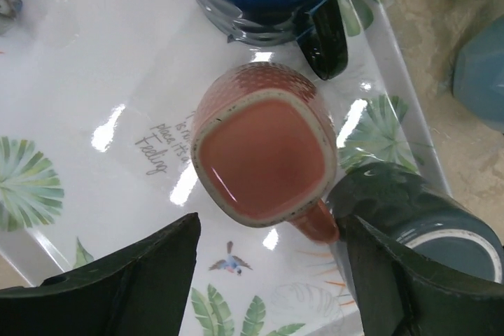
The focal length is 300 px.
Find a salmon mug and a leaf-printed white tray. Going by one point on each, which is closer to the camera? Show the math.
Salmon mug: at (264, 160), depth: about 11.1 cm
Leaf-printed white tray: at (106, 66), depth: about 19.3 cm
Compare the depths: 11.1 < 19.3
Answer: salmon mug
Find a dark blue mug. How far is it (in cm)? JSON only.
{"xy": [260, 22], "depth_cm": 14.1}
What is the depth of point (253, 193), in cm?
11.4
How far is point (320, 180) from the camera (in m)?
0.116
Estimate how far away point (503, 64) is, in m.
0.156
